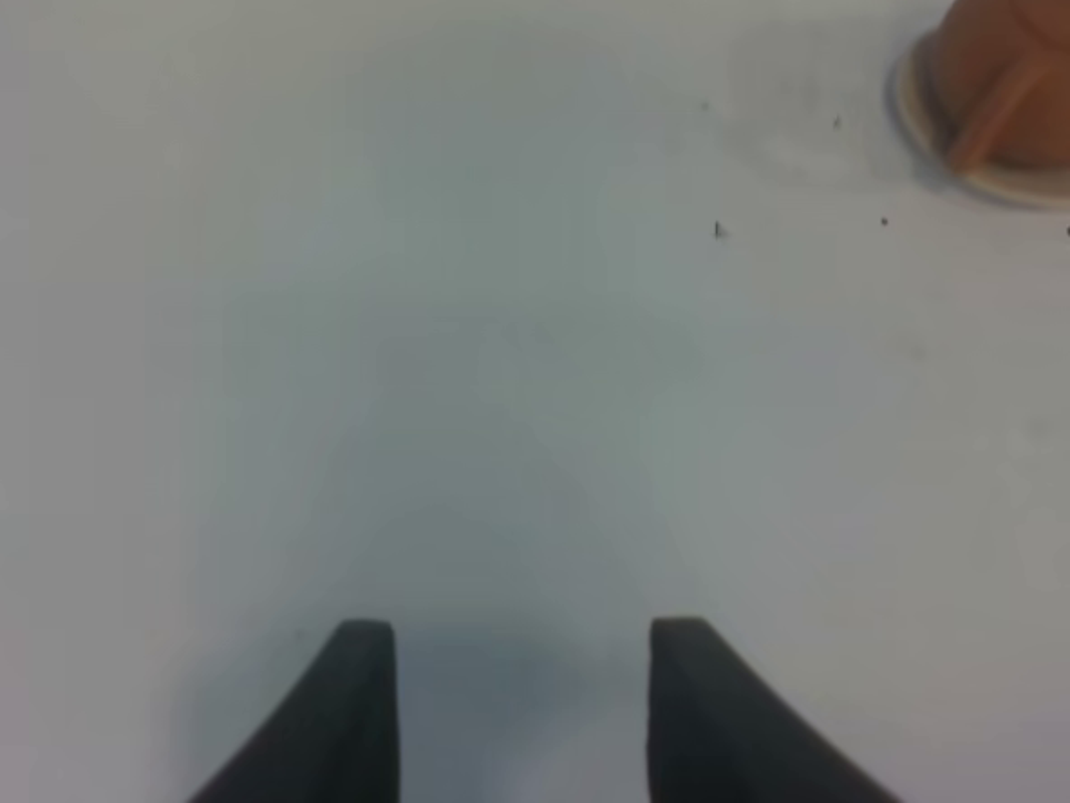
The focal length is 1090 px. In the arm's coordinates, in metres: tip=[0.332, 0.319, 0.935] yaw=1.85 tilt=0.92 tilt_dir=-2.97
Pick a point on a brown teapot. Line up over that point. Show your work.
Brown teapot: pixel (1007, 58)
Spot straight below the gripper: below the picture
Gap right in the picture ≈ 0.217 m
Gap up in the picture ≈ 0.276 m
Picture right, in the arm's axes = (cos(yaw), sin(yaw)) = (cos(1.85), sin(1.85)) = (-0.276, 0.961)
Picture up, in the arm's axes = (-sin(yaw), cos(yaw)) = (-0.961, -0.276)
Move = gap right × picture right + gap up × picture up = 0.217 × (-0.276, 0.961) + 0.276 × (-0.961, -0.276) = (-0.325, 0.132) m
Goal = tip + move = (0.332, 0.319) + (-0.325, 0.132) = (0.007, 0.451) m
Distance to move = √((-0.325)² + 0.132²) = 0.351 m
Lined up to begin with (within 0.02 m)? 0.351 ≥ 0.02, so no
